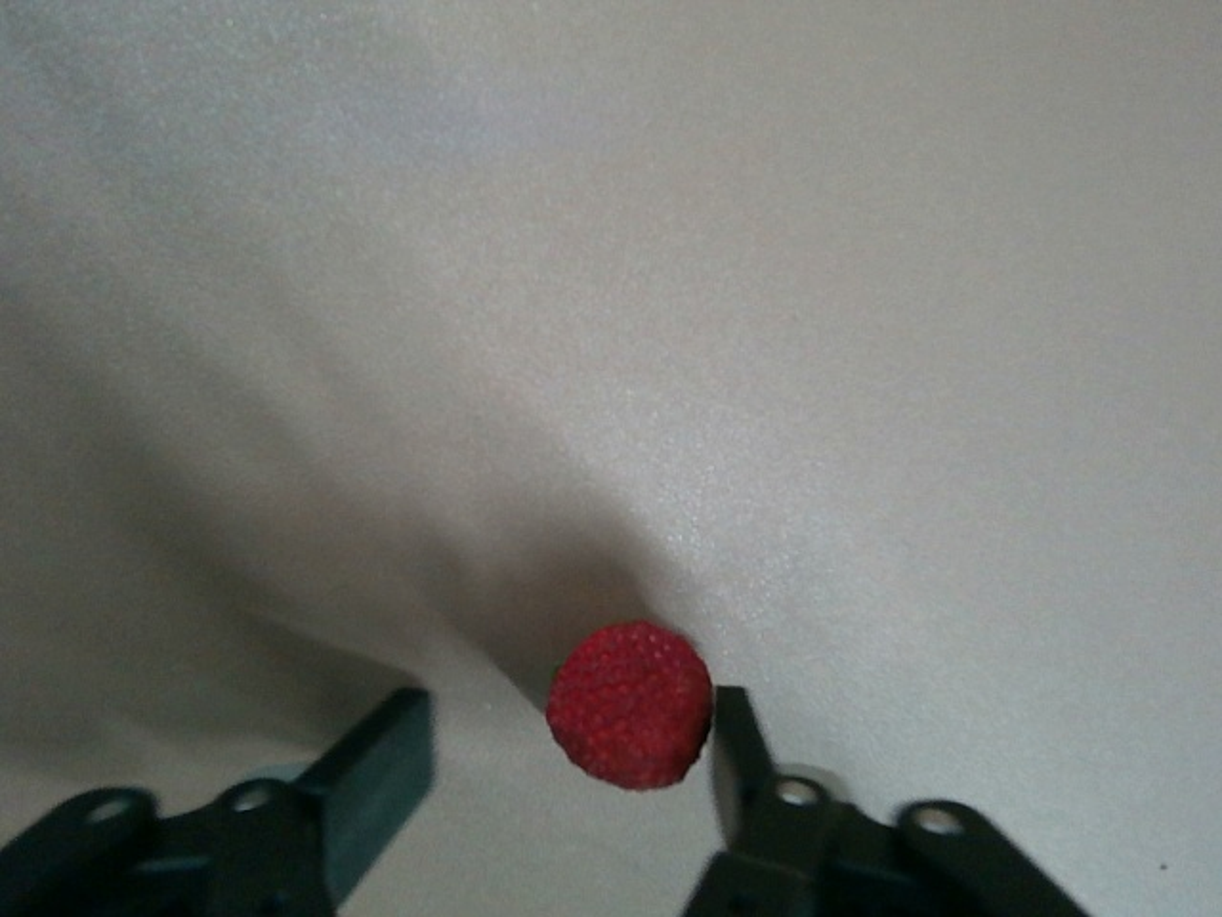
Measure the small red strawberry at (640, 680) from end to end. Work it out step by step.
Real span: about 3.0 cm
Edge pixels: (601, 779), (662, 626)
Apparent span = sqrt((662 - 601)^2 + (779 - 626)^2) = 165 px
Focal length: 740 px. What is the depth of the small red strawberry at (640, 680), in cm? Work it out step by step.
Depth = focal length * real span / apparent span = 740 * 3.0 / 165 = 13.5 cm
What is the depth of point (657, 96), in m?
0.131
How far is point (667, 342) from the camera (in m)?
0.141
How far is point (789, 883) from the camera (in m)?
0.087
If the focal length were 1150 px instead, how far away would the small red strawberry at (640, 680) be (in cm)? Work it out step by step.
Depth = focal length * real span / apparent span = 1150 * 3.0 / 165 = 20.9 cm
